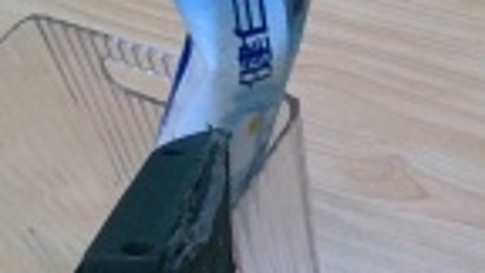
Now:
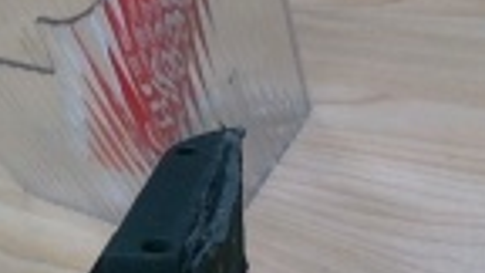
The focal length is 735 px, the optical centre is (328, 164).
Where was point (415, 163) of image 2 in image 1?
out of view
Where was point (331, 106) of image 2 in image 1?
out of view
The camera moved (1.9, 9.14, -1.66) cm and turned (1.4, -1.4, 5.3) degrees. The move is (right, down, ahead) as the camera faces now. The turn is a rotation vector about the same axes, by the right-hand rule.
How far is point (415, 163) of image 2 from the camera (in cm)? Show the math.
Same point in image 1: out of view, so can't triangulate
Depth ≈ 26.4 cm
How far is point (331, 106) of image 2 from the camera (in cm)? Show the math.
Same point in image 1: out of view, so can't triangulate
Depth ≈ 29.3 cm
